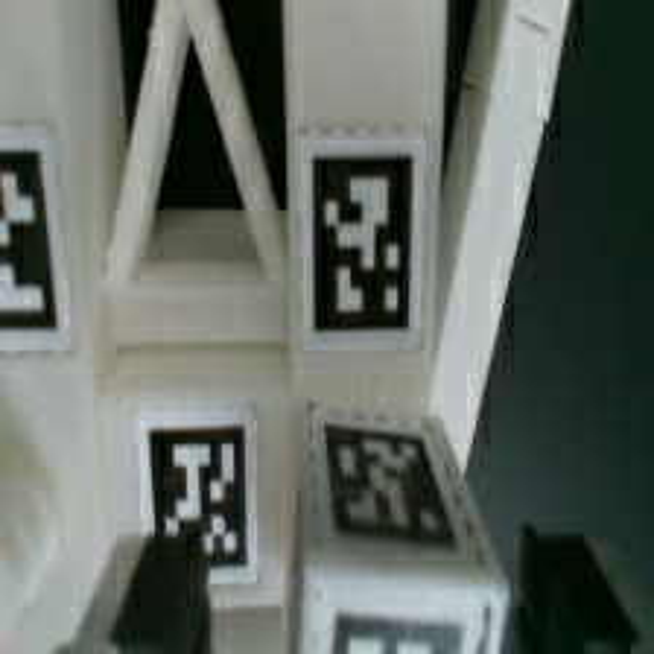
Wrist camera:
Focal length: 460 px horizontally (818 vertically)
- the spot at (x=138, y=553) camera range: 2.9 in
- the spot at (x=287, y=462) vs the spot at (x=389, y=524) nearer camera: the spot at (x=389, y=524)
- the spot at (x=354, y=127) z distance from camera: 3.6 in
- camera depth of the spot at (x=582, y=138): 7.1 in
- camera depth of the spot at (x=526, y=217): 7.2 in
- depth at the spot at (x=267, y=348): 4.2 in
